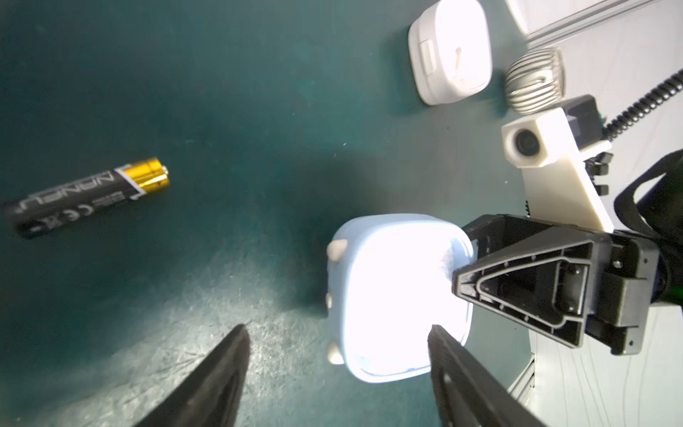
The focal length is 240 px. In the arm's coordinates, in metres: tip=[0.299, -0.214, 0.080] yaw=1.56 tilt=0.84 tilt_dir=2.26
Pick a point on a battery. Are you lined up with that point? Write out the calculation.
Battery: at (81, 200)
Where the gripper would land if lowered straight down: (266, 297)
Error right in the image ≈ -0.080 m
Error up in the image ≈ 0.053 m
Image right, in the arm's axes = (cos(yaw), sin(yaw)) = (cos(1.56), sin(1.56)) = (0.011, 1.000)
Image up, in the arm's axes = (-sin(yaw), cos(yaw)) = (-1.000, 0.011)
Move = error right · image right + error up · image up = -0.080 · (0.011, 1.000) + 0.053 · (-1.000, 0.011) = (-0.054, -0.079) m
New position = tip + move = (0.299, -0.214) + (-0.054, -0.079) = (0.245, -0.293) m
Length of the move = √((-0.054)² + (-0.079)²) = 0.096 m
Lined up (within 0.02 m)? 0.096 ≥ 0.02, so no
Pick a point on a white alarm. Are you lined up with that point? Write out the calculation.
White alarm: at (449, 45)
Where the gripper would land if lowered straight down: (266, 297)
Error right in the image ≈ 0.166 m
Error up in the image ≈ 0.202 m
Image right, in the arm's axes = (cos(yaw), sin(yaw)) = (cos(1.56), sin(1.56)) = (0.011, 1.000)
Image up, in the arm's axes = (-sin(yaw), cos(yaw)) = (-1.000, 0.011)
Move = error right · image right + error up · image up = 0.166 · (0.011, 1.000) + 0.202 · (-1.000, 0.011) = (-0.200, 0.168) m
New position = tip + move = (0.299, -0.214) + (-0.200, 0.168) = (0.099, -0.046) m
Length of the move = √((-0.200)² + 0.168²) = 0.261 m
Lined up (within 0.02 m)? 0.261 ≥ 0.02, so no
